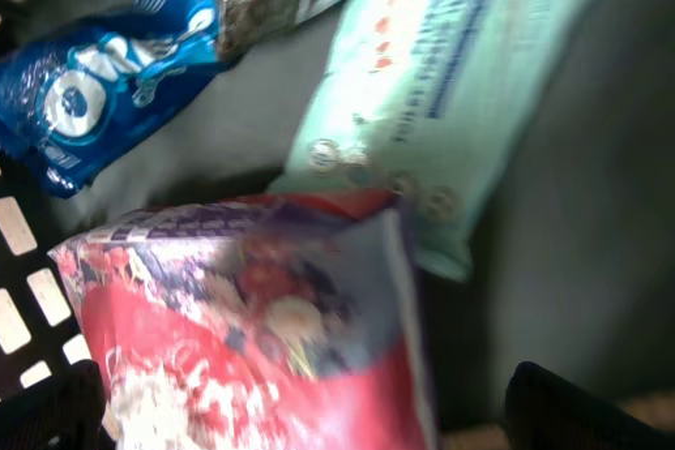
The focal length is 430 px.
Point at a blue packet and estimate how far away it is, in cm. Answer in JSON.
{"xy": [68, 102], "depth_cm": 16.0}
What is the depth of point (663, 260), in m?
0.17
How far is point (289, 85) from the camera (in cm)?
17.6
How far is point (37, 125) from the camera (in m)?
0.17
